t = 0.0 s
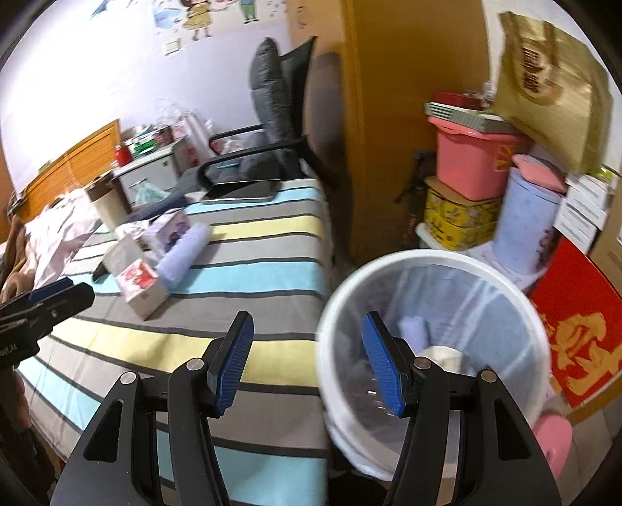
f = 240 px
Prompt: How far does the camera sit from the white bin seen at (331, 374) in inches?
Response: 6.5 in

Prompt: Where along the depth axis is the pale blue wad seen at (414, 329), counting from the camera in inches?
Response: 10.9 in

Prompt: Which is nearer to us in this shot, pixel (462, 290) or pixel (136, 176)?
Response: pixel (462, 290)

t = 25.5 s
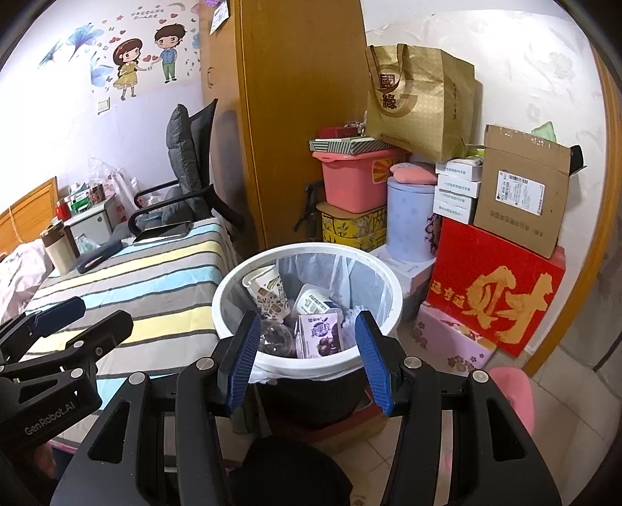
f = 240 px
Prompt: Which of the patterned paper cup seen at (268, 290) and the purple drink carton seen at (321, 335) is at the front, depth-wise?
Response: the purple drink carton

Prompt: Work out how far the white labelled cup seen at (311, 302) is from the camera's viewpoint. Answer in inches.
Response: 13.9 in

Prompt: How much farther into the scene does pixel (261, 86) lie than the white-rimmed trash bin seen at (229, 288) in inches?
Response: 11.4 in

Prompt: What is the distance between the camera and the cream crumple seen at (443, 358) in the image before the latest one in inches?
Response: 9.7 in

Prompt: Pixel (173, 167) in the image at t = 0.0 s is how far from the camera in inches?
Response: 31.1 in

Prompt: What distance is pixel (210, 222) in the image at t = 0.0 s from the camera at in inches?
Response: 15.1 in

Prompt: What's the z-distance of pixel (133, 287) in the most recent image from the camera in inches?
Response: 13.1 in

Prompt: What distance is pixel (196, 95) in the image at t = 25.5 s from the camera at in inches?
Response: 43.4 in

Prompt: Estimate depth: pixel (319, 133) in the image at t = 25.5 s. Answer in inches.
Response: 30.7 in

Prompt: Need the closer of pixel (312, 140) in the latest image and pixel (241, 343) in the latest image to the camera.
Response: pixel (241, 343) in the latest image

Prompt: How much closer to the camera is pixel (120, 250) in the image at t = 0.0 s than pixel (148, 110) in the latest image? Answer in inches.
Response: 28.3 in

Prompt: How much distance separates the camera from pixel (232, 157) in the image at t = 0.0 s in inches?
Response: 19.9 in

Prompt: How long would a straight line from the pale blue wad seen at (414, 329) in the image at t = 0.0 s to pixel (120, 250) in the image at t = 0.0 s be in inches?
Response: 16.4 in

